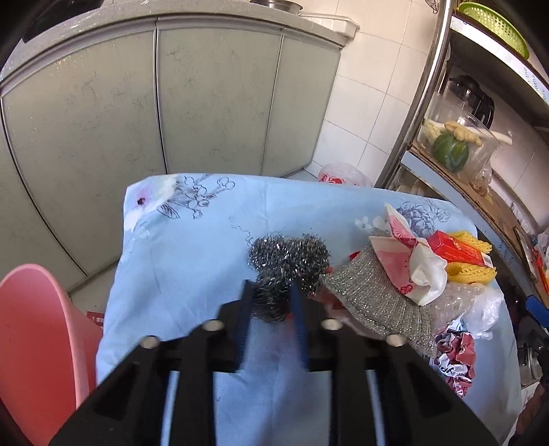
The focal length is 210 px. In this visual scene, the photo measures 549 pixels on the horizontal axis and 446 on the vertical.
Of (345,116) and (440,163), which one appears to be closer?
(440,163)

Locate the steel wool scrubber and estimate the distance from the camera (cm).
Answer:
(287,264), 13.1 cm

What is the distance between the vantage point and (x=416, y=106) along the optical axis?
32.2cm

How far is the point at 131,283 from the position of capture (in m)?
0.14

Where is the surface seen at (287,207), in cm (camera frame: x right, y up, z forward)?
(1.5, 2.7, 22.0)

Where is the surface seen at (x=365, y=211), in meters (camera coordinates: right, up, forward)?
(0.112, 0.027, 0.238)

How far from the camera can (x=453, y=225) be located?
0.826 feet

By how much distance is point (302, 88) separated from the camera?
67.7cm

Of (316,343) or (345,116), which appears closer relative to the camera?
(316,343)

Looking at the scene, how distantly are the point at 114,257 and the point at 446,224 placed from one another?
858 millimetres

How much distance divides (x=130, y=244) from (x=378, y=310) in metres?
0.20

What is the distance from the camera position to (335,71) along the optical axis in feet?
2.35

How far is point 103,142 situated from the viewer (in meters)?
0.34

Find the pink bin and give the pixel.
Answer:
(38,347)

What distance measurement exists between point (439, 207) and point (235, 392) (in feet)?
1.19

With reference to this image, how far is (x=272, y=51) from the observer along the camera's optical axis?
0.47 meters

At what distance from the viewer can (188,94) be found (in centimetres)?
42.3

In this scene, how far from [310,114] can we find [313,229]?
817 mm

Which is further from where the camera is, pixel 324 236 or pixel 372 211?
pixel 372 211
